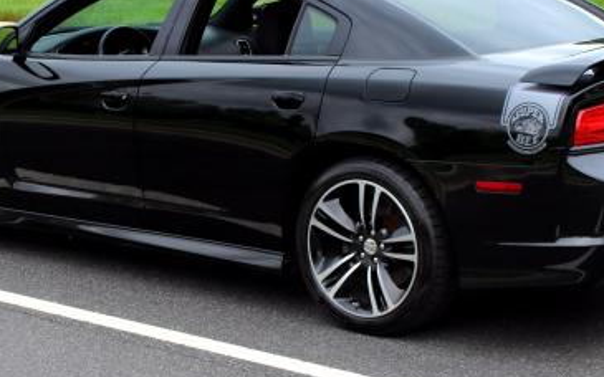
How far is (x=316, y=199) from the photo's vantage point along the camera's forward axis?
606cm

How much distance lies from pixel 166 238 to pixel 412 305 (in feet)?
4.45

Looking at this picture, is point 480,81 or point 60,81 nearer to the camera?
point 480,81

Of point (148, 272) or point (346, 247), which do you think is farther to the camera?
point (148, 272)

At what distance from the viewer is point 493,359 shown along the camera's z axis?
5.78 m

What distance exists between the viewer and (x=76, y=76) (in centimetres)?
688

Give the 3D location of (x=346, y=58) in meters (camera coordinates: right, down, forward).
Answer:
(0.18, -0.52, 6.06)

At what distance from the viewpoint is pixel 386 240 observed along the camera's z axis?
19.4 ft

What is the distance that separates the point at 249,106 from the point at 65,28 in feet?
4.97

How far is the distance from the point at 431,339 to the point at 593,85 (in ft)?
4.16

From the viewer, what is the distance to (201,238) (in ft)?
21.6

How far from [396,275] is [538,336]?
0.63 metres

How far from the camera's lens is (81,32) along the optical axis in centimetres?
730

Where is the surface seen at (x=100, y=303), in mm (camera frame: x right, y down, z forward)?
(-887, 505, 6676)

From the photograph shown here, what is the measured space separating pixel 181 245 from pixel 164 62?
2.65 feet

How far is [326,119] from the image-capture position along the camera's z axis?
5.97m

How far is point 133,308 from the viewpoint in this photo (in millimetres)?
6590

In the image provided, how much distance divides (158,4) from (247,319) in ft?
5.03

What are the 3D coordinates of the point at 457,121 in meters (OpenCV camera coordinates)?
(0.58, -0.25, 5.63)

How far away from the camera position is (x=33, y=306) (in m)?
6.63

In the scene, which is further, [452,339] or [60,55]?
[60,55]
